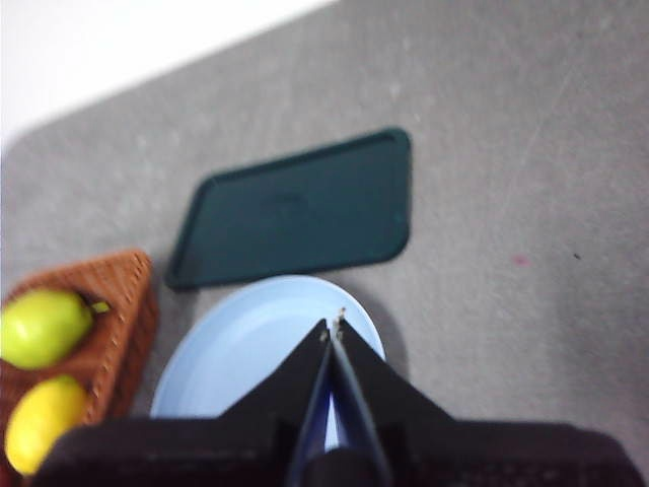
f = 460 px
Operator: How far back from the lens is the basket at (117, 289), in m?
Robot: The basket at (117, 289) sits about 0.479 metres away.
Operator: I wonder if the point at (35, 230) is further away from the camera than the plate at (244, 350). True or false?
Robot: True
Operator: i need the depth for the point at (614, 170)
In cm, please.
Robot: It's roughly 35.0 centimetres from the lens.
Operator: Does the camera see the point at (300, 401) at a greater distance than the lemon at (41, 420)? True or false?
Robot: False
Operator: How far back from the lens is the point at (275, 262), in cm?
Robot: It's 43.9 centimetres away.
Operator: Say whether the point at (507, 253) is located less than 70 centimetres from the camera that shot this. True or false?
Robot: True
